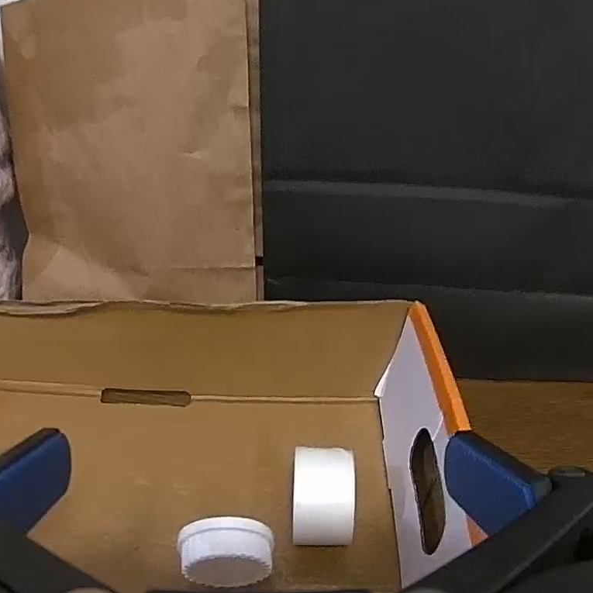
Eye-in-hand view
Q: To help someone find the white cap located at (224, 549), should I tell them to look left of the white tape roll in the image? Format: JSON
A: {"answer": "yes"}
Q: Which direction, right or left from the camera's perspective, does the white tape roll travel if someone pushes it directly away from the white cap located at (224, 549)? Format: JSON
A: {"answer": "right"}
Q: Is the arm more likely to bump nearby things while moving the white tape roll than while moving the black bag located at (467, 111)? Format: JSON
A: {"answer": "no"}
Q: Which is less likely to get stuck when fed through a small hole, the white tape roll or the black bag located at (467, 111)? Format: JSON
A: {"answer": "the white tape roll"}
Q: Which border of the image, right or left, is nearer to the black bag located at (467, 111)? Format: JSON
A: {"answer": "right"}
